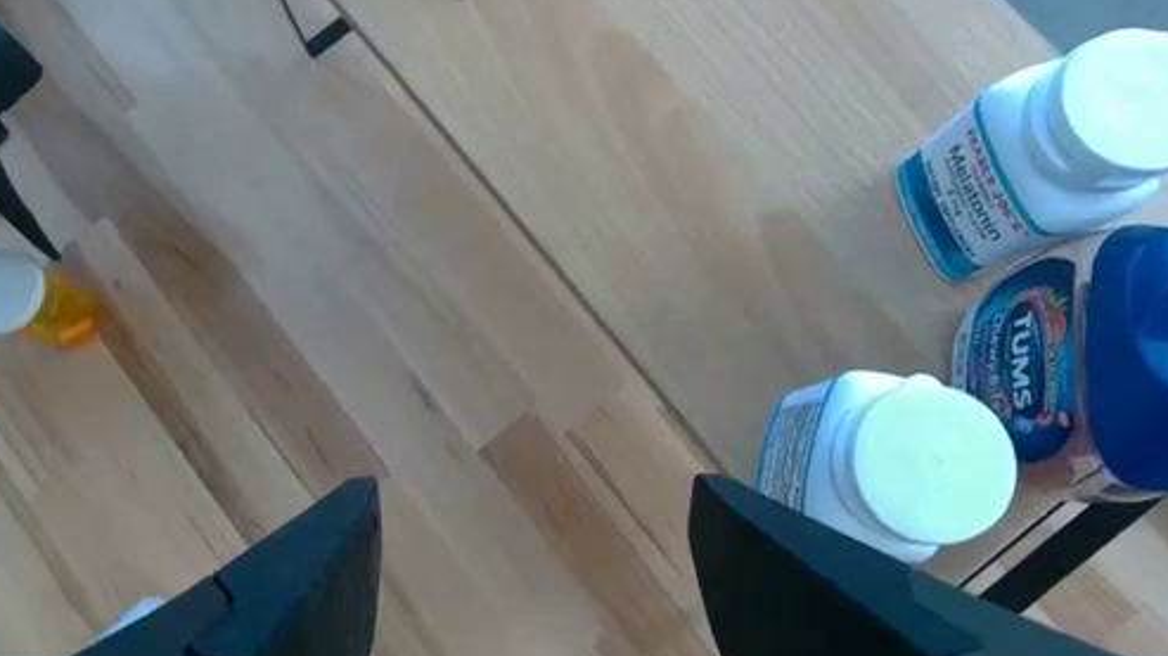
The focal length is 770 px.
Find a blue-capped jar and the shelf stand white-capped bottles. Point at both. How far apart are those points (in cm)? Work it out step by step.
Blue-capped jar: at (1136, 337), depth ~ 18.5 cm
Shelf stand white-capped bottles: at (899, 460), depth ~ 18.5 cm
Gap across the image ~ 6.6 cm
Depth gap = 18.5 - 18.5 = 0.0 cm
Distance = sqrt(gap across the image**2 + depth gap**2) = sqrt(6.6**2 + 0.0**2) = 6.6 cm
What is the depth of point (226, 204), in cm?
45.8
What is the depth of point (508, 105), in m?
0.295
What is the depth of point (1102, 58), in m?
0.197
